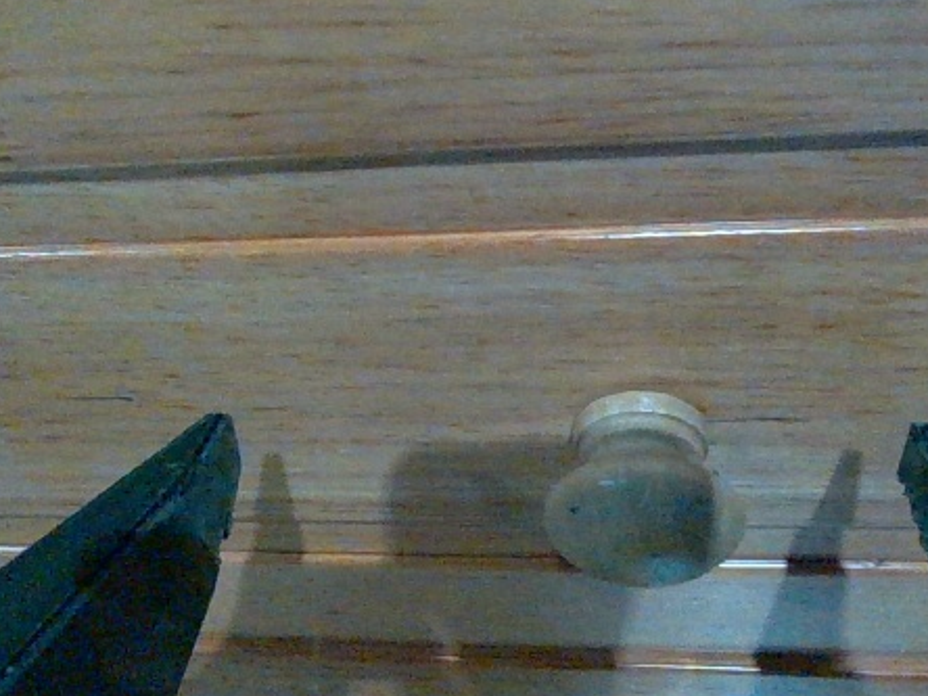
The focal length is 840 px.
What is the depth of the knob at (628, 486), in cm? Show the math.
Real size ≈ 2.7 cm
Endpoints: (592, 403), (670, 583)
Apparent size = √((670 - 592)² + (583 - 403)²) = 196 px
Distance from the camera = focal length · real size / apparent size = 840 · 2.7 / 196 = 11.6 cm
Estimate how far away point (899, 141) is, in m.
0.087
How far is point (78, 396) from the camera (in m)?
0.123
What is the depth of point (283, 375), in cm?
11.6
